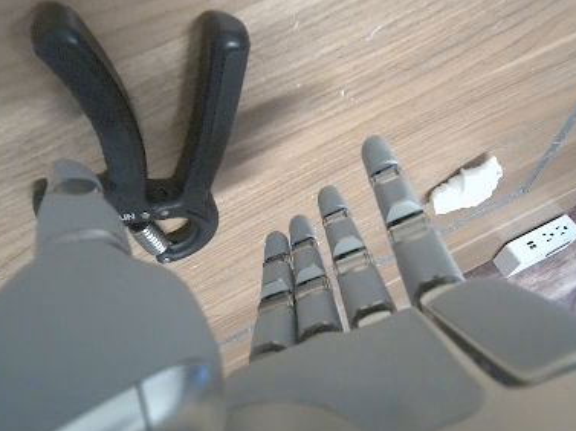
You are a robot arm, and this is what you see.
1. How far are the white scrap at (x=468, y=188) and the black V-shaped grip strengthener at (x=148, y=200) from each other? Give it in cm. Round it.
About 31 cm.
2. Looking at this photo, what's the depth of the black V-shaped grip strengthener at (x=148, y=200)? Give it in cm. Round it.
Estimated at 20 cm.
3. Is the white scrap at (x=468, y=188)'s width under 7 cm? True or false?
true
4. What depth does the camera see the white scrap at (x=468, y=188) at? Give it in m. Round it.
About 0.35 m.
